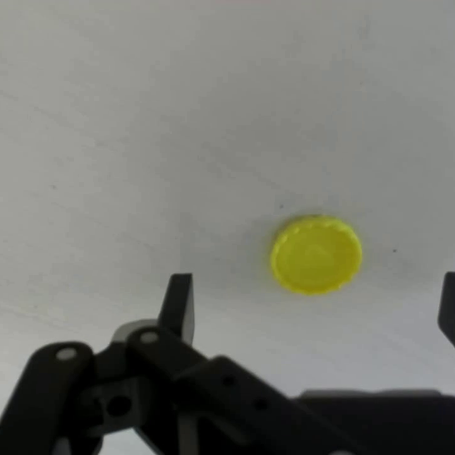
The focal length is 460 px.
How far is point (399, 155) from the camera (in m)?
0.144
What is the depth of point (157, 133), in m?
0.138
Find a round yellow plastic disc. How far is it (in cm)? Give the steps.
Position in the image: (316, 254)
Edge pixels: (270, 255), (362, 255)
Size in pixels = 362 - 270 = 92 px
Actual size ≈ 3.2 cm
Distance from the camera = focal length · actual size / size in pixels = 460 · 3.2 / 92 = 16.0 cm
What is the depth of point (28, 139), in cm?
13.9
